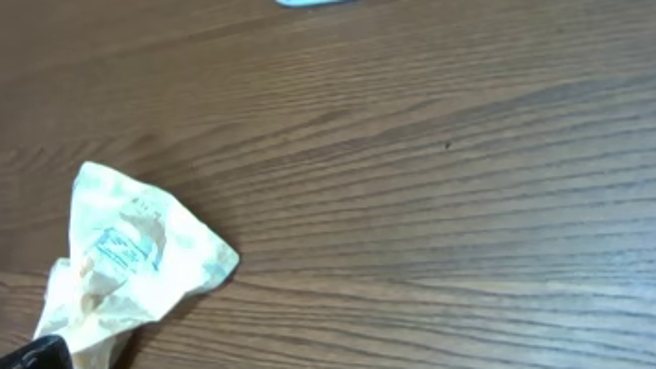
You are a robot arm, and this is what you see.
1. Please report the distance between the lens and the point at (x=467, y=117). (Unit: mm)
384 mm
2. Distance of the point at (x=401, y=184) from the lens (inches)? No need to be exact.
16 in
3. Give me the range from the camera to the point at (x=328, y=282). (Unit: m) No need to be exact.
0.40 m
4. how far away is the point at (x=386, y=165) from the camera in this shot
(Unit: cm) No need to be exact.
40 cm
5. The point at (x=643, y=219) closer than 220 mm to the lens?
no
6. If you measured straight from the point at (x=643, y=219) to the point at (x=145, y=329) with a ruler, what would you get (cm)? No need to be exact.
35 cm
